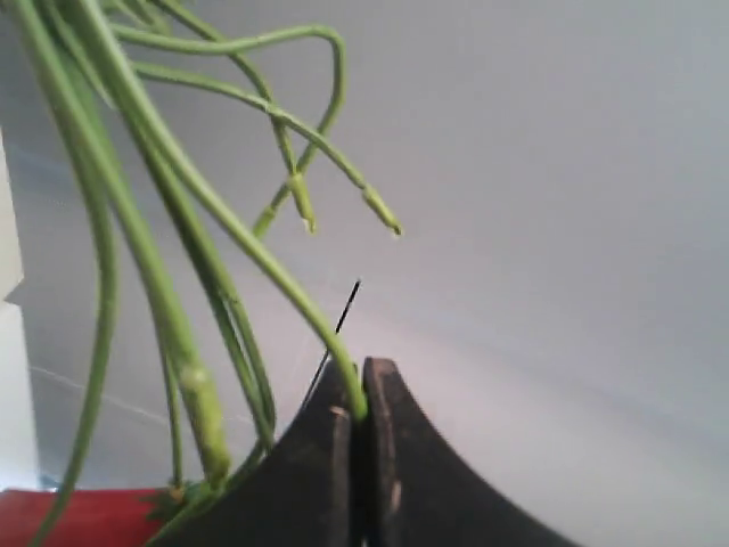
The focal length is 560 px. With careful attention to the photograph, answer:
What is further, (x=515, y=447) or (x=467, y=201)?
(x=515, y=447)

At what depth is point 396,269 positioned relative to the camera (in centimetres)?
93.8

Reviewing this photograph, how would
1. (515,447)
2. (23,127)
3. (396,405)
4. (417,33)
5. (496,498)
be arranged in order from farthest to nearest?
(515,447) > (23,127) > (417,33) > (396,405) > (496,498)

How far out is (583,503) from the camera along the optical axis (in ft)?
3.79

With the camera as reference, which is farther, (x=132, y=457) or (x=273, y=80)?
(x=132, y=457)

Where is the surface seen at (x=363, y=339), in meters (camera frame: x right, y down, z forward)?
(0.002, 0.169, 1.074)

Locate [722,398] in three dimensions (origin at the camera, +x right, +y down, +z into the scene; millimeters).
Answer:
(602, 247, 949)

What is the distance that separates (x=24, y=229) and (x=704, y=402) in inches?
47.48

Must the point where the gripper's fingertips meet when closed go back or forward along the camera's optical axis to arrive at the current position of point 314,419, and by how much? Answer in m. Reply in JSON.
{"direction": "back", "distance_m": 0.031}

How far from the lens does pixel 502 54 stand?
70.6 cm

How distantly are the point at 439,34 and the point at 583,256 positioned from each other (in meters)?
0.40

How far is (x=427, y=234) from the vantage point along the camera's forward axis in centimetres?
88.2

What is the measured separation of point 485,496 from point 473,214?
0.80 meters

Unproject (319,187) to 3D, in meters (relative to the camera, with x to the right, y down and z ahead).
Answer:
(-0.068, -0.099, 0.875)

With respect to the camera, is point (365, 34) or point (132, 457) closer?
point (365, 34)

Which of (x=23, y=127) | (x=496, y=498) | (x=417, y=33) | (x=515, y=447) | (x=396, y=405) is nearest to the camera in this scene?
(x=496, y=498)

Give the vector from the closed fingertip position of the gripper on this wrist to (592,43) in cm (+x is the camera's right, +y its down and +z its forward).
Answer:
(27.7, -28.0, 56.1)

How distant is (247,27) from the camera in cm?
73.8

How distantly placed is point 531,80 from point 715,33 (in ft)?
0.68

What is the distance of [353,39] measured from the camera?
0.72 metres

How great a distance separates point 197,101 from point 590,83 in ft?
1.76

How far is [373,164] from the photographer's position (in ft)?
2.70

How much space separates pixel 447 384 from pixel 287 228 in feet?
1.43

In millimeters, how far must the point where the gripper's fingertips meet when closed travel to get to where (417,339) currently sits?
926

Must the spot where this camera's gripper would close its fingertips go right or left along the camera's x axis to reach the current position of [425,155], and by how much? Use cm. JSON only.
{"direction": "right", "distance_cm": 9.0}

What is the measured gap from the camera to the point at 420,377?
3.584 feet

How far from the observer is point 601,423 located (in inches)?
41.42
